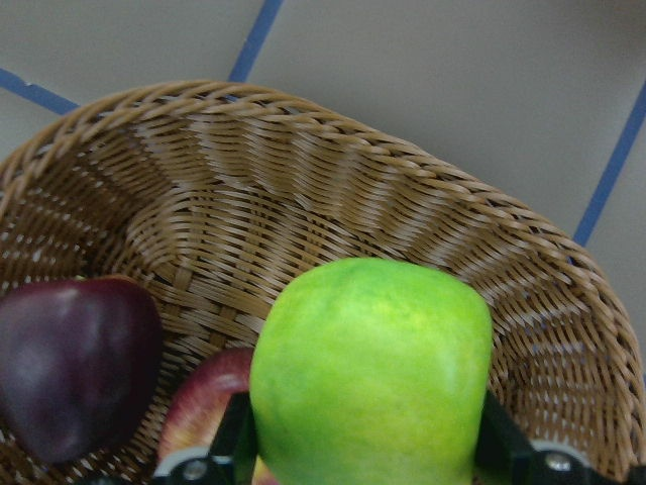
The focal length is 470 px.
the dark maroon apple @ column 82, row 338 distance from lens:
19.8 centimeters.
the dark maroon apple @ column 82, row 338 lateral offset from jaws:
Left: 11.5 centimeters.
